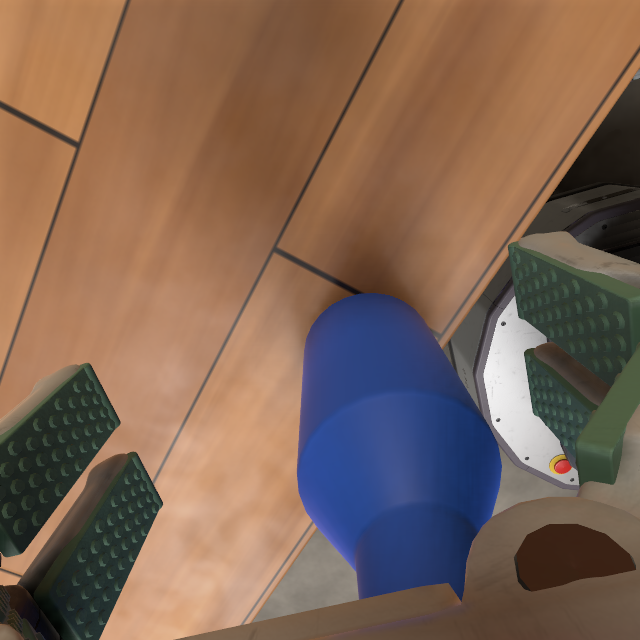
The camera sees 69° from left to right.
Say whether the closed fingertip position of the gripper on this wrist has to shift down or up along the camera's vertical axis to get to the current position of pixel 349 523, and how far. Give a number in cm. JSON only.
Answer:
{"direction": "down", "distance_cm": 2.7}

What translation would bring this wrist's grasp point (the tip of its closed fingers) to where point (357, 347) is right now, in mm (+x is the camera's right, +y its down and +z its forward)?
(13, -10, 16)

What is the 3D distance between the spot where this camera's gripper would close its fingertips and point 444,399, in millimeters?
34

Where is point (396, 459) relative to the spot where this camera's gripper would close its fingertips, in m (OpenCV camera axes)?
(0.018, 0.013, -0.023)

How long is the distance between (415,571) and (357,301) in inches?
4.43

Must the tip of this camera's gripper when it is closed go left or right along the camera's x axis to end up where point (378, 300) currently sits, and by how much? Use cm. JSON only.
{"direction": "right", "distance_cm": 2.4}

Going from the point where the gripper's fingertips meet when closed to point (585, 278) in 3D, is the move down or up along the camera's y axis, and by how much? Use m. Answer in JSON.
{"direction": "up", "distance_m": 0.026}

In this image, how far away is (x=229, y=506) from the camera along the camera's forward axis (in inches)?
9.04

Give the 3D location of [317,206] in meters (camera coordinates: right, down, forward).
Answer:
(-0.001, -0.044, 0.178)

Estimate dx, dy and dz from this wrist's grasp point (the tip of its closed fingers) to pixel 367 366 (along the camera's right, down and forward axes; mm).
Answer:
(14, -5, 2)

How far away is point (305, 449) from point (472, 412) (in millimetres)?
44

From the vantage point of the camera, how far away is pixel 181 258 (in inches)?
7.28

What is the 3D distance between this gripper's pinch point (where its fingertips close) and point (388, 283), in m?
0.076

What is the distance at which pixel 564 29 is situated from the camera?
157mm

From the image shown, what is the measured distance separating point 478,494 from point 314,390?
5.5 centimetres

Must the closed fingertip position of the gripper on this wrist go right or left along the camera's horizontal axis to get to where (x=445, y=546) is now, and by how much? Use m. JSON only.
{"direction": "right", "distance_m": 0.025}

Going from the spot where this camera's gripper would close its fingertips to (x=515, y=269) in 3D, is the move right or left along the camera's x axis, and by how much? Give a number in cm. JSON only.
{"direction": "right", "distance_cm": 4.8}

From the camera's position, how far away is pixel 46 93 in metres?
0.163

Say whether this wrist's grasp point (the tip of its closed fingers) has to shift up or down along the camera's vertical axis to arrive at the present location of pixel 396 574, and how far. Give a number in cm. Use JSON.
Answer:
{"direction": "down", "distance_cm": 2.8}

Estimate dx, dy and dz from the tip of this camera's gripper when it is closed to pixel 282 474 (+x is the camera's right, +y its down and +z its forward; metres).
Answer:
(-0.017, 0.056, 0.095)
